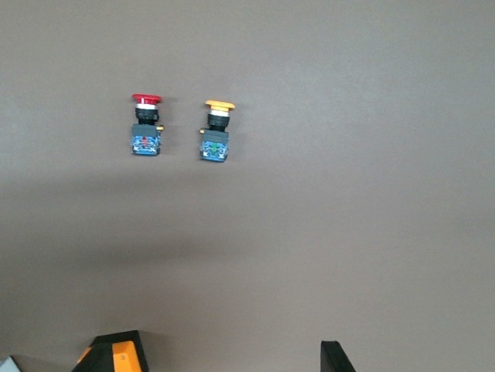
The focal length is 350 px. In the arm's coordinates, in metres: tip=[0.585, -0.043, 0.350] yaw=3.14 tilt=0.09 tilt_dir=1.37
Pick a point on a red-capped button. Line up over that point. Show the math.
Red-capped button: pixel (150, 99)
Going straight down, the gripper lands at: (234, 211)
Offset right in the picture: about -0.104 m
Offset up in the picture: about 0.152 m
Picture right, in the arm's axes = (cos(yaw), sin(yaw)) = (cos(3.14), sin(3.14)) = (-1.000, 0.002)
Picture up, in the arm's axes = (-sin(yaw), cos(yaw)) = (-0.002, -1.000)
Move = offset right * picture right + offset up * picture up = -0.104 * (-1.000, 0.002) + 0.152 * (-0.002, -1.000) = (0.104, -0.152) m
Goal = tip + move = (0.585, -0.043) + (0.104, -0.152) = (0.689, -0.195) m
Distance to move = sqrt(0.104^2 + (-0.152)^2) = 0.184 m
Lined up to begin with (within 0.02 m)? 0.184 >= 0.02, so no
